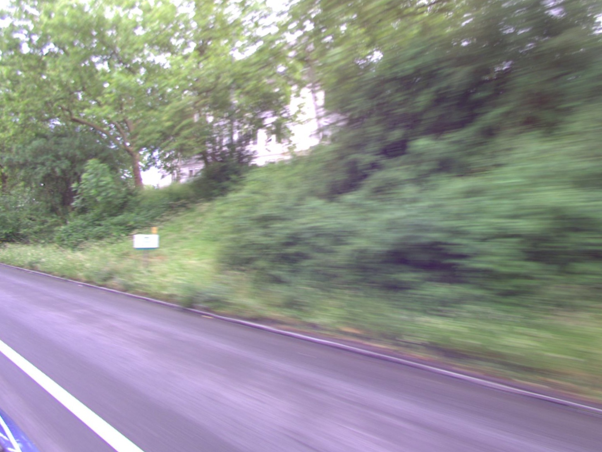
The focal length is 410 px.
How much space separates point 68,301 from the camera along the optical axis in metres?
10.1

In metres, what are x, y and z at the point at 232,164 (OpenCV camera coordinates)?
(-2.92, -2.57, 17.87)

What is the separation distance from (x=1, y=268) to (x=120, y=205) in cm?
566

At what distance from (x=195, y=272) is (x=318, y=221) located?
157 inches

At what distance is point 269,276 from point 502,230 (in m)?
4.59

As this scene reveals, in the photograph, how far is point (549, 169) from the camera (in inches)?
196

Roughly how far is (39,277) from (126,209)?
536 cm

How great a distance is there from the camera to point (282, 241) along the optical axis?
25.4 feet

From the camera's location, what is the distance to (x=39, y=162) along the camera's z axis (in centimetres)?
2182

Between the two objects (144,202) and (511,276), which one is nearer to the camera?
(511,276)

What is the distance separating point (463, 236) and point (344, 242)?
240 cm

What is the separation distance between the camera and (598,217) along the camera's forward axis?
4.70 metres

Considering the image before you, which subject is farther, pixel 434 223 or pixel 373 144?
pixel 373 144

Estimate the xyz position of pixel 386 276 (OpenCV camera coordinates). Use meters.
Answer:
(1.27, 0.72, 6.00)

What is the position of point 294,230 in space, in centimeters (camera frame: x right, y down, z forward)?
(-10, 8, 719)

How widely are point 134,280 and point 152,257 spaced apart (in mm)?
2808

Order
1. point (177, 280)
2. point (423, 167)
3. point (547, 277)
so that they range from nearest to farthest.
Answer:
point (547, 277), point (423, 167), point (177, 280)

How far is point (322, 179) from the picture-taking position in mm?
10998

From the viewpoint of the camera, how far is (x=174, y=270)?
11.1m

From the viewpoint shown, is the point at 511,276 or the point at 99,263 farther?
the point at 99,263

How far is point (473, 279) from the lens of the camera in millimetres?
5552

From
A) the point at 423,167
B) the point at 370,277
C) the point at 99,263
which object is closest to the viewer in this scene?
the point at 370,277

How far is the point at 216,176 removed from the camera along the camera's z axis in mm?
19783
